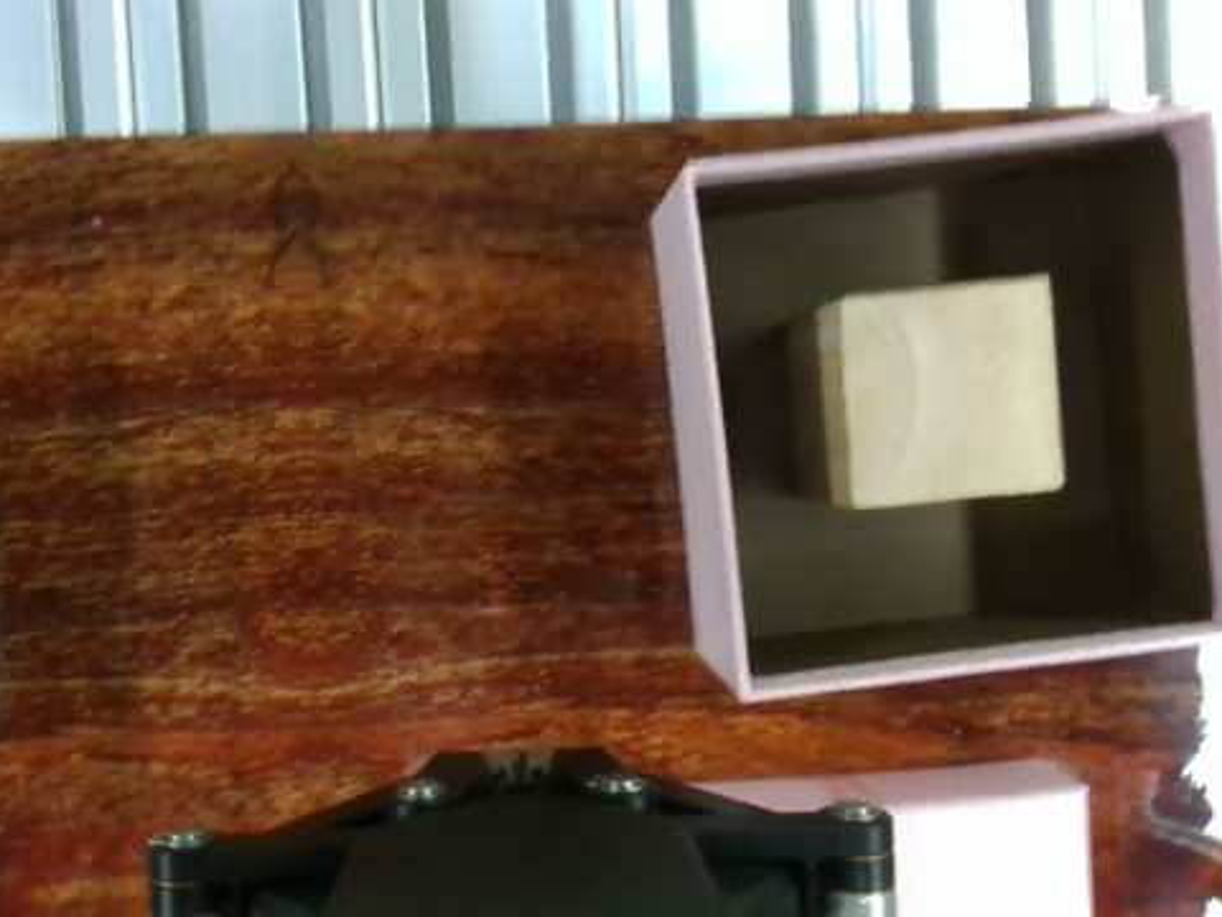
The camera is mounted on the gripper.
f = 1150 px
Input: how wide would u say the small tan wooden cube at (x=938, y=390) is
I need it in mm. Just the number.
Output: 65
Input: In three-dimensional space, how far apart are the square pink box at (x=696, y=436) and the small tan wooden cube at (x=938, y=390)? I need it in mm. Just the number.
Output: 69
